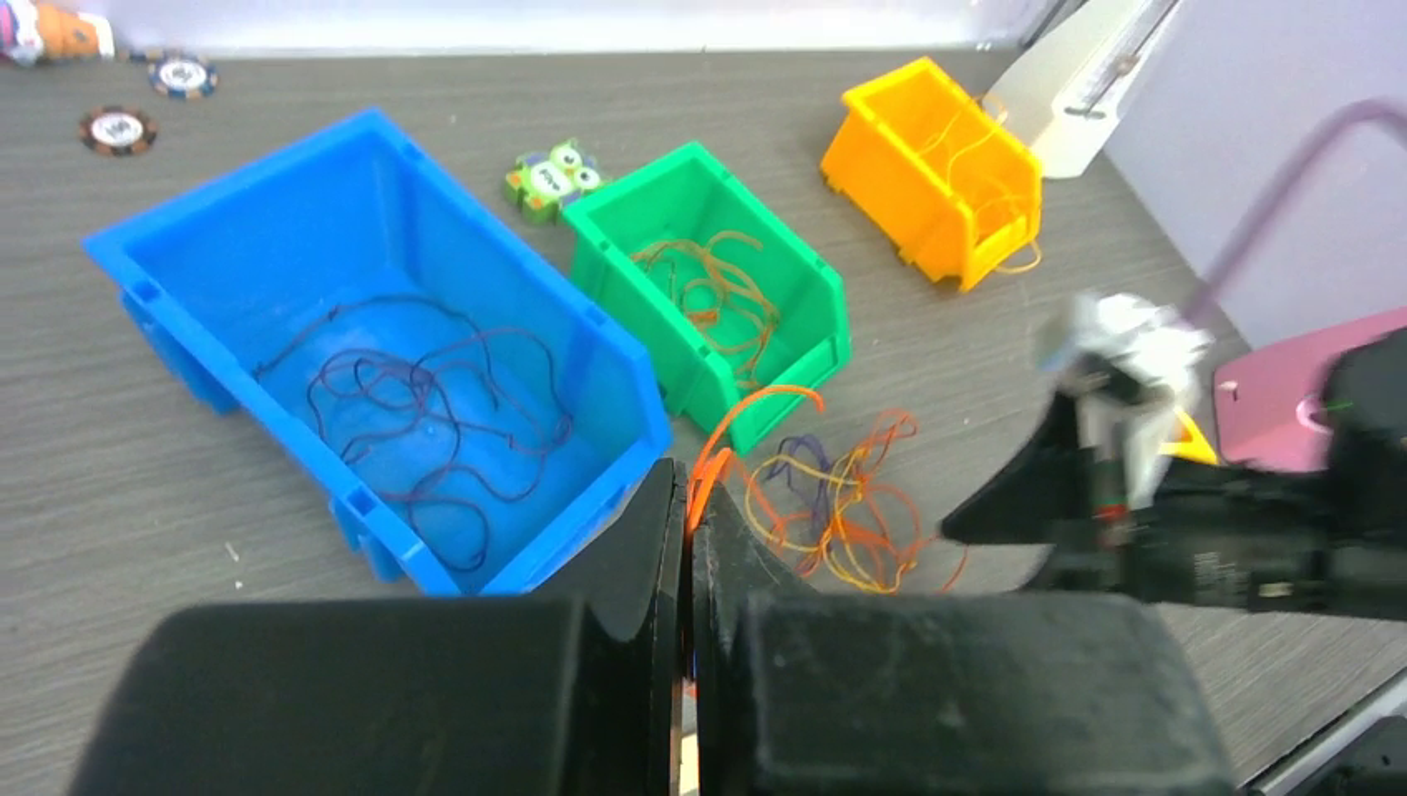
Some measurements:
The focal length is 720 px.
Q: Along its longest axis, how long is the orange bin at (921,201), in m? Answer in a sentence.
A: Taking its longest dimension, the orange bin at (921,201) measures about 0.192 m.
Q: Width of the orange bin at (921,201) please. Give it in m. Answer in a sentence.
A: Width-wise, the orange bin at (921,201) comes in at 0.133 m.
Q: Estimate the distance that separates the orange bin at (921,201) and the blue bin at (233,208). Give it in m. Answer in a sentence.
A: The distance separating the orange bin at (921,201) and the blue bin at (233,208) is roughly 0.461 m.
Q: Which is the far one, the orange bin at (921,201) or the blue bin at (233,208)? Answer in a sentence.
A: Given the orange bin at (921,201) and the blue bin at (233,208), the farther one from the lens is the orange bin.
